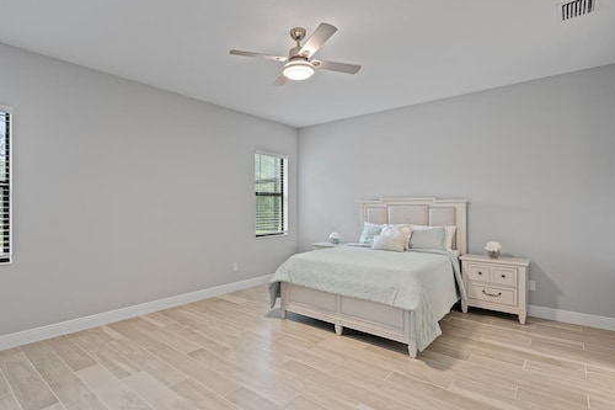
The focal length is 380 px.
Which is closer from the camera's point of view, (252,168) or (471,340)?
(471,340)

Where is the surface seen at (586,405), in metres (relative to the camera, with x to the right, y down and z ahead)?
(1.81, 1.31, 2.69)

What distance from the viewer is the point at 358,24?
306 centimetres

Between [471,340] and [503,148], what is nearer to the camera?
[471,340]

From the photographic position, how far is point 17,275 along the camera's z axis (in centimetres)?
325

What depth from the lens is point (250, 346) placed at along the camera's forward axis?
11.3 feet

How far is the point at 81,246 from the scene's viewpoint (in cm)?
371

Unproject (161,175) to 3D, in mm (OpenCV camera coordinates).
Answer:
(-1750, -355, 4448)

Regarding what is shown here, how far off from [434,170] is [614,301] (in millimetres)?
2258

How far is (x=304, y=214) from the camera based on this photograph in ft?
21.6

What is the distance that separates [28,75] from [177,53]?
1384 millimetres

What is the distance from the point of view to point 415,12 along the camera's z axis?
2.93 m

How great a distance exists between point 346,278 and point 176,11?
8.92 feet

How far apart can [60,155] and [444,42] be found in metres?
3.71

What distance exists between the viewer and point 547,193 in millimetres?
4447

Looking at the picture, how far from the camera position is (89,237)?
3.77 metres

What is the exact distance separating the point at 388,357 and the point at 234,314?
1.81 metres

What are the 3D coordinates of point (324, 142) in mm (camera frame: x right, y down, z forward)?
(256, -1033, 6316)

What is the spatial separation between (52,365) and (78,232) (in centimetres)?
129

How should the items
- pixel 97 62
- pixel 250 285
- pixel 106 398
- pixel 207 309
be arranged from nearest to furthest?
pixel 106 398 < pixel 97 62 < pixel 207 309 < pixel 250 285

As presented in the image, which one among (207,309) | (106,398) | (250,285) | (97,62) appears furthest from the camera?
(250,285)

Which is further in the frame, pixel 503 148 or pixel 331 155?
pixel 331 155

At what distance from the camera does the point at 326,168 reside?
629 cm
